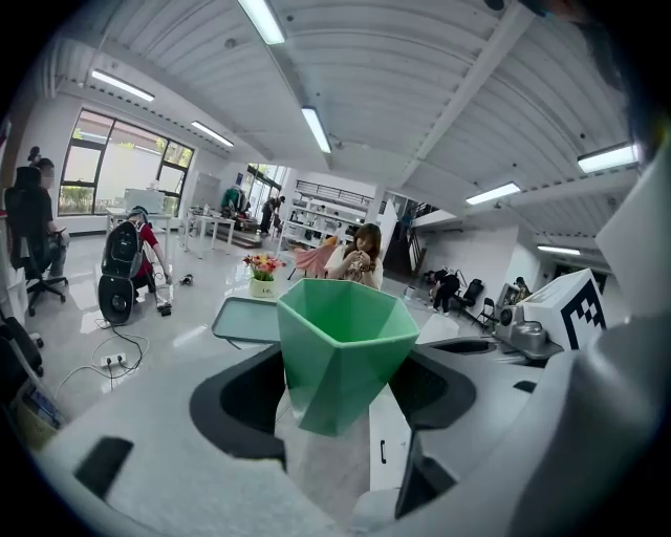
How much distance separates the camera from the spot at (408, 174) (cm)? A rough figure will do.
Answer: 290 cm.
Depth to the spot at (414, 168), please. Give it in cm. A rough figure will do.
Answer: 256 cm.
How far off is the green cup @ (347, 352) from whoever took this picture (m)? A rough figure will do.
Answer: 0.05 m.
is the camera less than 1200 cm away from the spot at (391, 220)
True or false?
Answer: True.
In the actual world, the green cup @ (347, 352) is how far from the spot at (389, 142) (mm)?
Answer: 3243 mm.
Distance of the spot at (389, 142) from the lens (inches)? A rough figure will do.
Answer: 88 in.
